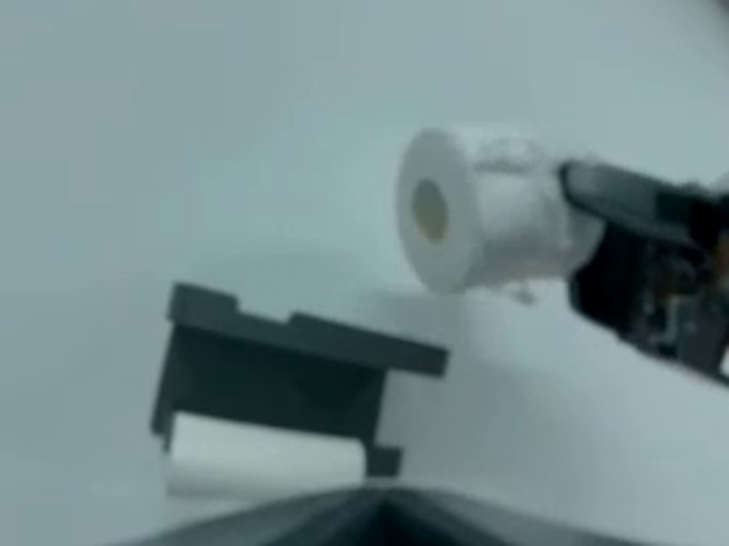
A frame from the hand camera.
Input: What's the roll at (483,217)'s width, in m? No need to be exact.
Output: 0.11m
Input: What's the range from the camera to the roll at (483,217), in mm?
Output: 218mm
